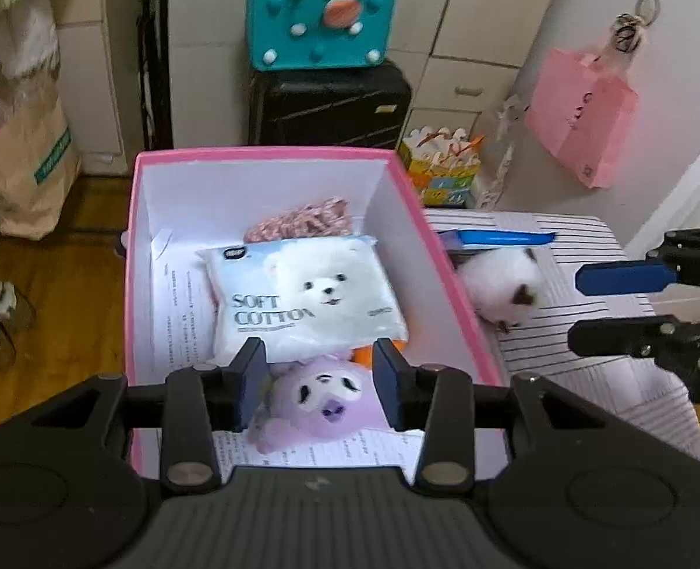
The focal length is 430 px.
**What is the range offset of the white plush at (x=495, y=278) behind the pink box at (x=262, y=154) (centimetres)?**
About 5.5 cm

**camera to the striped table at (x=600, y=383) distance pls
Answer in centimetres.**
About 40.5 cm

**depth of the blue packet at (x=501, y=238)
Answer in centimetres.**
About 38.2 cm

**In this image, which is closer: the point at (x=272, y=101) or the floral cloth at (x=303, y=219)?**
The floral cloth at (x=303, y=219)

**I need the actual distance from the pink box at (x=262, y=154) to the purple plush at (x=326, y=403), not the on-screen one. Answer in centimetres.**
About 19.0 cm

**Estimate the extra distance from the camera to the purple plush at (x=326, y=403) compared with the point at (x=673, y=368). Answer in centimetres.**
About 14.9 cm

